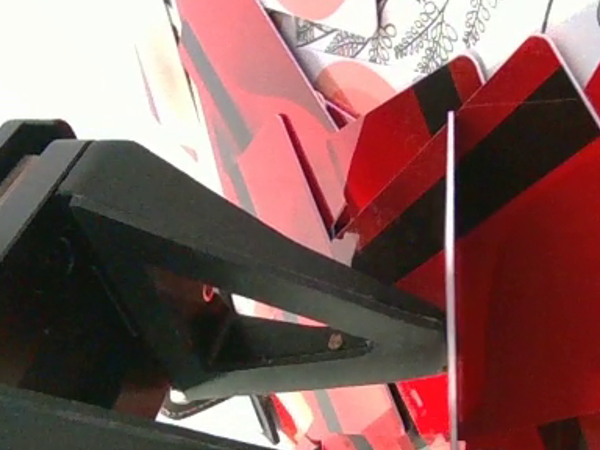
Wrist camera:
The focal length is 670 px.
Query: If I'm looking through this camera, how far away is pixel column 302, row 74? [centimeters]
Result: Approximately 16 cm.
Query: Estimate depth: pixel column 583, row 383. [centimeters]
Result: Approximately 10 cm.
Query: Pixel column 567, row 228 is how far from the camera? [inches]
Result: Approximately 4 in.
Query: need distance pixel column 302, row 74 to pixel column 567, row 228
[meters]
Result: Approximately 0.08 m.
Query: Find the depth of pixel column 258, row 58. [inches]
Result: Approximately 7 in.
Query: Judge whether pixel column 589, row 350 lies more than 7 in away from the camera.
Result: No.
